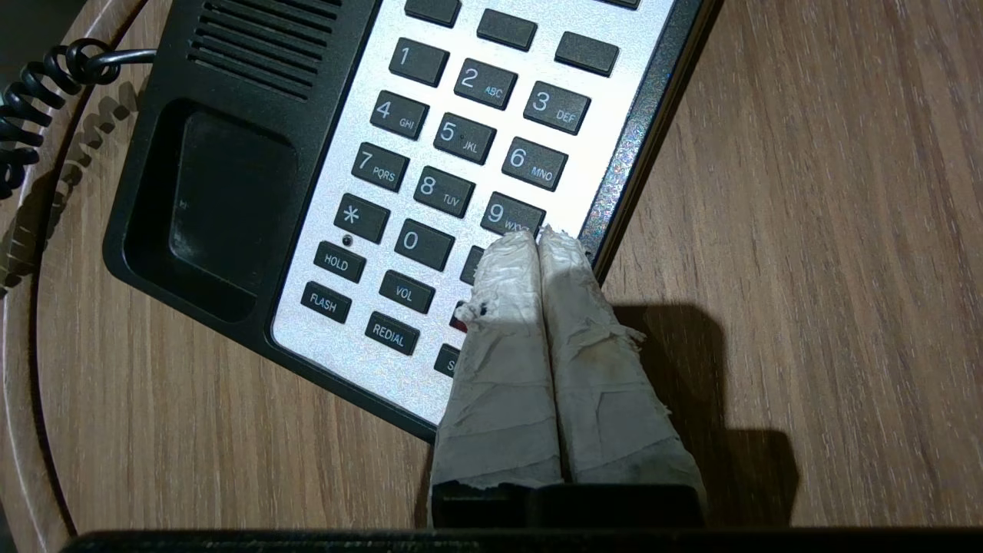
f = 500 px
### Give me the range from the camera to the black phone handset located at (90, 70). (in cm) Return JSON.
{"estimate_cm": 17.9}

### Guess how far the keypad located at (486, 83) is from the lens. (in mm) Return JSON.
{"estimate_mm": 122}

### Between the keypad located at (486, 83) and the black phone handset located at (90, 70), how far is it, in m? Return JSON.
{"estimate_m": 0.160}

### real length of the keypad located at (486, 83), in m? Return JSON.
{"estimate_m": 0.014}

